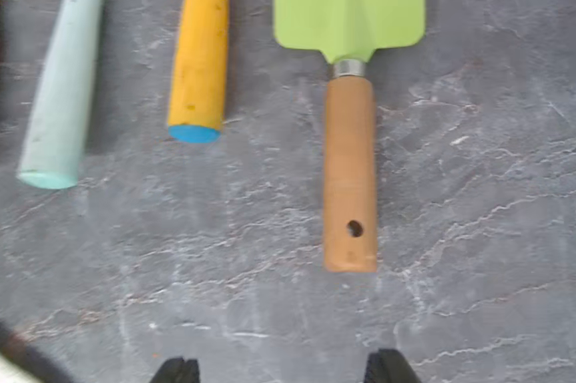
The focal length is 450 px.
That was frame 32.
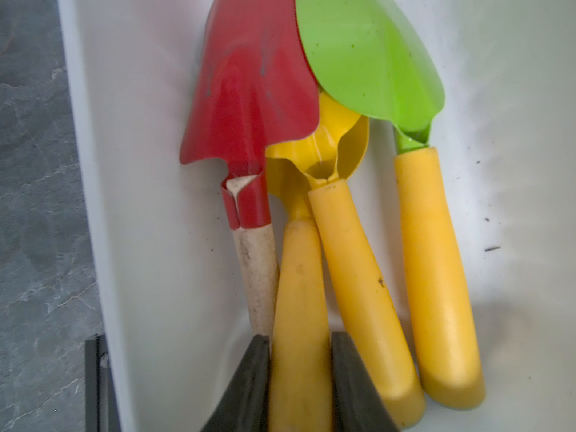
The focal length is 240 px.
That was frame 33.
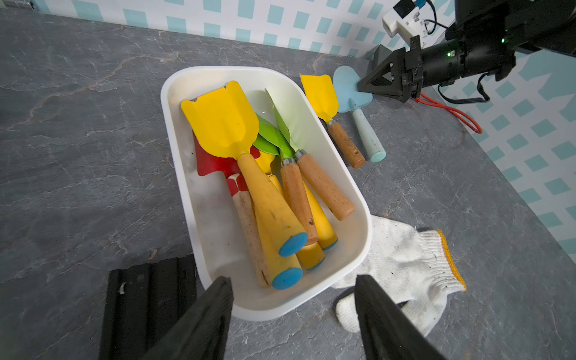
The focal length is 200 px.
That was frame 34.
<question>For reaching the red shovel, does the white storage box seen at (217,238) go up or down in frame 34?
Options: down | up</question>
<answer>up</answer>
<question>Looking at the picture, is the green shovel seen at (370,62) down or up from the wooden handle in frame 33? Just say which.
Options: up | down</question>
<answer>up</answer>
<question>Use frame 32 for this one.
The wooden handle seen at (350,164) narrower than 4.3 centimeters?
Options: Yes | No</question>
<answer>Yes</answer>
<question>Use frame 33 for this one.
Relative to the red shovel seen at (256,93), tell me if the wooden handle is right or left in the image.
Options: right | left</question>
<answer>right</answer>
